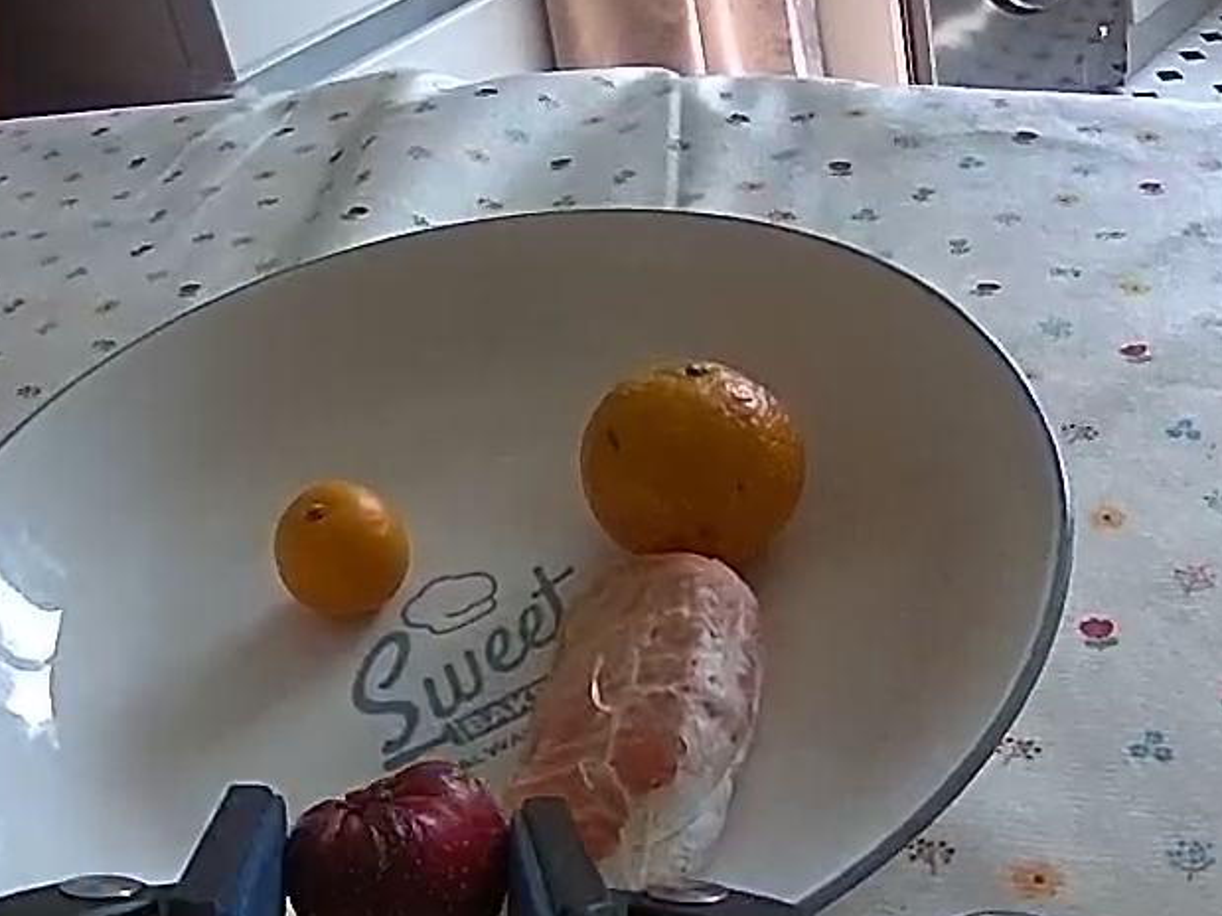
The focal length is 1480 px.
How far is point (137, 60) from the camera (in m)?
1.099
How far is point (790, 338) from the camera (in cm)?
28.2
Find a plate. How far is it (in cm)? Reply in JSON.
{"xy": [93, 650], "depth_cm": 28.1}
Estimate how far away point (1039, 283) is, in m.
0.330
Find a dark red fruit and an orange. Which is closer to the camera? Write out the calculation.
Dark red fruit: pixel (401, 863), depth ≈ 13.2 cm
Orange: pixel (686, 445), depth ≈ 25.2 cm
Comparison: 13.2 < 25.2
Answer: dark red fruit
